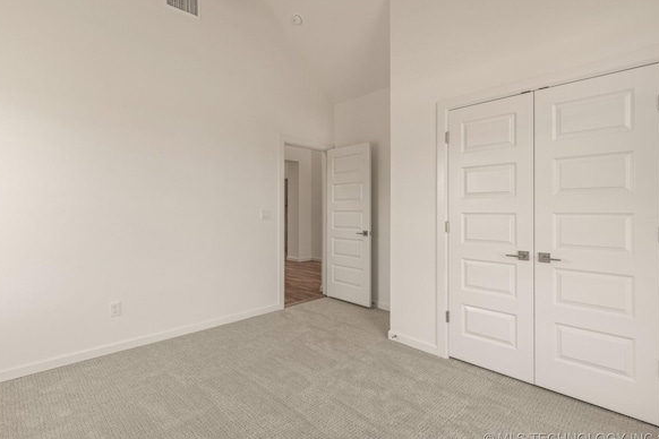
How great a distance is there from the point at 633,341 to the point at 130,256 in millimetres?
3721

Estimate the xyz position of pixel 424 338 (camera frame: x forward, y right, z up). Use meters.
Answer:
(3.02, 0.83, -1.04)

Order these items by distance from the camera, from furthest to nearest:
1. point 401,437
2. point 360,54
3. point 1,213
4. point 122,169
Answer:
1. point 360,54
2. point 122,169
3. point 1,213
4. point 401,437

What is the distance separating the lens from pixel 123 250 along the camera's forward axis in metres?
3.01

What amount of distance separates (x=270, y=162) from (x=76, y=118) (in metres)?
1.88

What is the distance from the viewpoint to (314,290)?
5209 millimetres

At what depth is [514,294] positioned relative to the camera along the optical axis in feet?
8.15

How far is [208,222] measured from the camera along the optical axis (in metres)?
3.55

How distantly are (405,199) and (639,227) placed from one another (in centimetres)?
158

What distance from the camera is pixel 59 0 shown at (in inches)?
103

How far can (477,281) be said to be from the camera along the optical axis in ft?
8.80

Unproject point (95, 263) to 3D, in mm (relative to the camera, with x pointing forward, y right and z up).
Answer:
(2861, -1960, -362)

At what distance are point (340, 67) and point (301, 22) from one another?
2.23 ft

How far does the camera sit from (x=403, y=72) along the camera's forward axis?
3081 mm

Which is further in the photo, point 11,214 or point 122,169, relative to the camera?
point 122,169

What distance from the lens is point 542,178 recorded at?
2309 millimetres

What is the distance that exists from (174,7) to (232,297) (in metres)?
2.99

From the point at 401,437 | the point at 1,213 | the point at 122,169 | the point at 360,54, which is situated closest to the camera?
the point at 401,437

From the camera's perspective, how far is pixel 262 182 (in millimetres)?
3980

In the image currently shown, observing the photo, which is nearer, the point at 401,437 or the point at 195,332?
the point at 401,437

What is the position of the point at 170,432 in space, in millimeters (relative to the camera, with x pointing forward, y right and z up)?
(1919, -882, -1181)

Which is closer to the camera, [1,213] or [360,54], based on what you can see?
[1,213]

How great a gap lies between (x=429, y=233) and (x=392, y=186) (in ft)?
1.90
